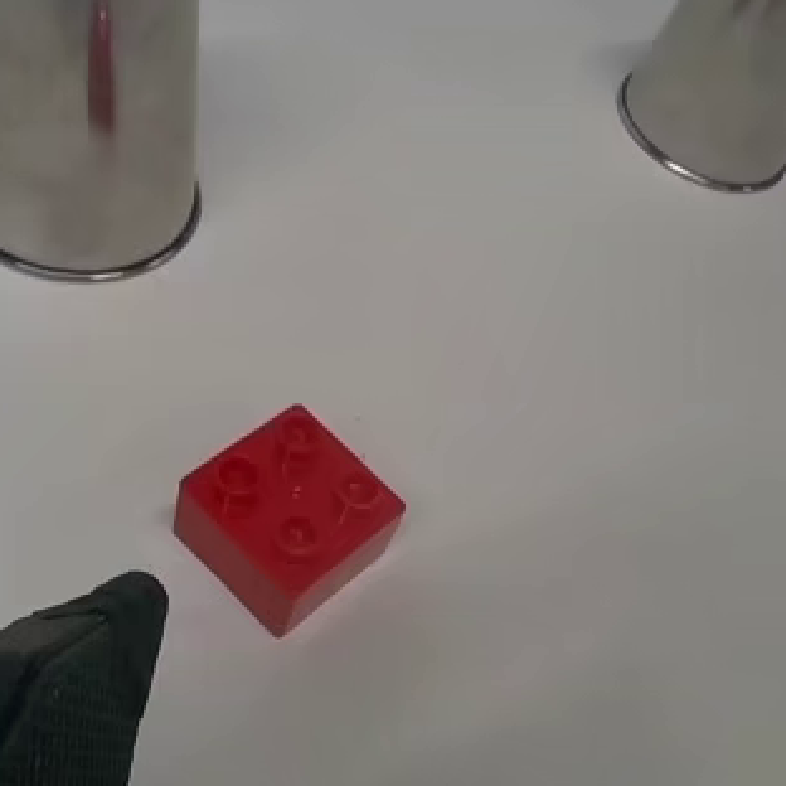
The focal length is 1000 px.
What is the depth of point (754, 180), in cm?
30.1
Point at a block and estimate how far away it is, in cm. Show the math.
Pixel: (290, 515)
Endpoints: (219, 577), (350, 452)
Apparent size = √((350 - 219)² + (577 - 452)²) = 181 px
True size ≈ 3.5 cm
Distance = focal length × true size / apparent size = 1000 × 3.5 / 181 = 19.3 cm
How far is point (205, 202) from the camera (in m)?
0.243
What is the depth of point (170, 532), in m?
0.197
